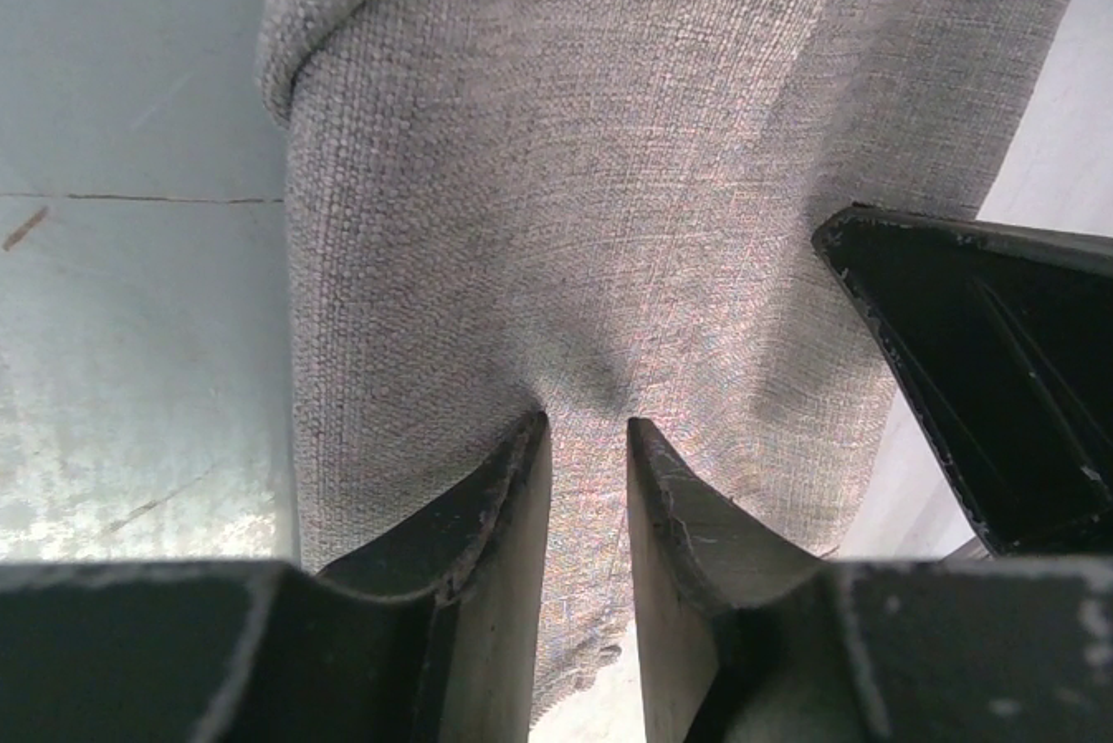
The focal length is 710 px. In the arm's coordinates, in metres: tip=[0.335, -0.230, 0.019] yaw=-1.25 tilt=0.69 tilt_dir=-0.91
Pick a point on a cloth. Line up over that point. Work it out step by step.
Cloth: pixel (587, 121)
Where the gripper would land: (574, 427)
Error right in the image ≈ 0.005 m
Error up in the image ≈ 0.065 m
Image right, in the arm's axes = (cos(yaw), sin(yaw)) = (cos(-1.25), sin(-1.25)) = (0.315, -0.949)
Image up, in the arm's axes = (-sin(yaw), cos(yaw)) = (0.949, 0.315)
Move = error right × image right + error up × image up = 0.005 × (0.315, -0.949) + 0.065 × (0.949, 0.315) = (0.063, 0.016) m
Goal = tip + move = (0.335, -0.230) + (0.063, 0.016) = (0.398, -0.214) m
Length of the move = √(0.063² + 0.016²) = 0.065 m
Lined up to begin with (within 0.02 m)? 0.065 ≥ 0.02, so no
